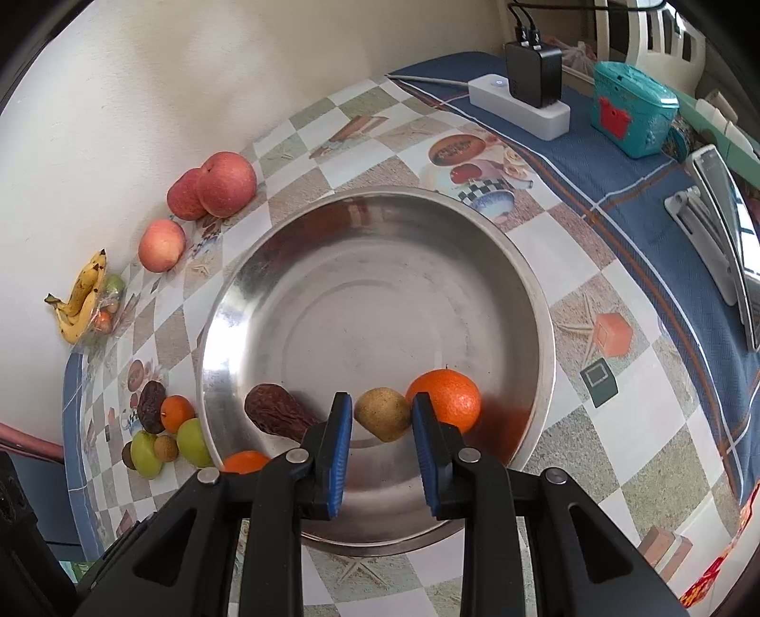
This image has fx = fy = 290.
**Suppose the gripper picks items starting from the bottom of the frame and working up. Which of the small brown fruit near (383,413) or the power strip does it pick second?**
the power strip

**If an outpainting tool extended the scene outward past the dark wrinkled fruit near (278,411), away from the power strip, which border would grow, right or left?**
left

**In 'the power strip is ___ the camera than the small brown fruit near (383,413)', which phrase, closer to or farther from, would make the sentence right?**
farther from

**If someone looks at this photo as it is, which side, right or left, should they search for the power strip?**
right

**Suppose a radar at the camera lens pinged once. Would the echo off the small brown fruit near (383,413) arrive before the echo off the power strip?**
yes

